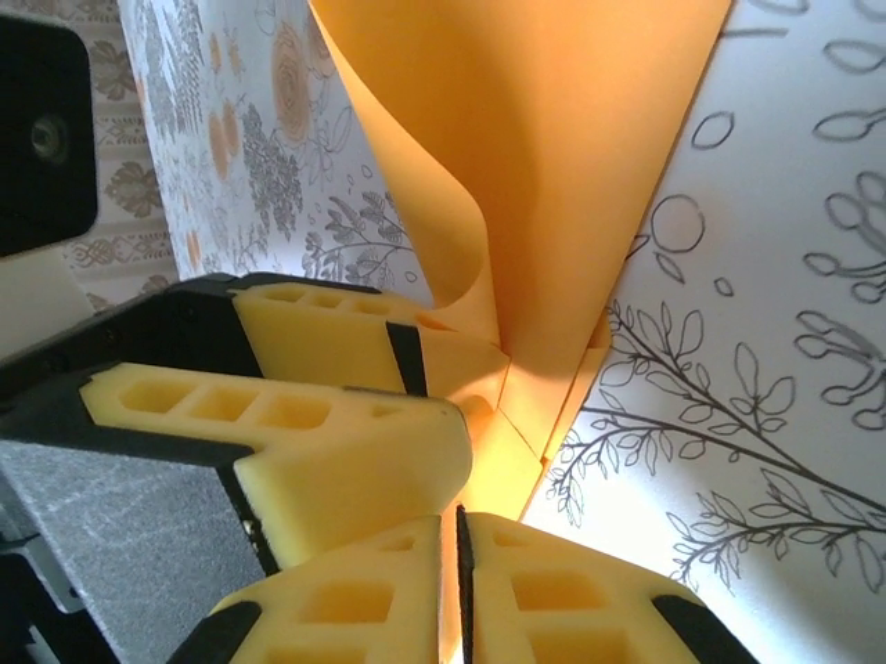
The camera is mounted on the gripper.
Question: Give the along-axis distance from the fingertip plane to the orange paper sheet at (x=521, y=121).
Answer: About 3.5 centimetres.

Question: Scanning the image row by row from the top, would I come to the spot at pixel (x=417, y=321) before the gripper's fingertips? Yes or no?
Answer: Yes.

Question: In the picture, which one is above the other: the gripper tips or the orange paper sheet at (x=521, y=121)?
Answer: The orange paper sheet at (x=521, y=121).

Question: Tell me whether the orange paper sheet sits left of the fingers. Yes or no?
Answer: No.

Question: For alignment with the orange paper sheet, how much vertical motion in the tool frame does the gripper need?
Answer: 6.5 centimetres up.

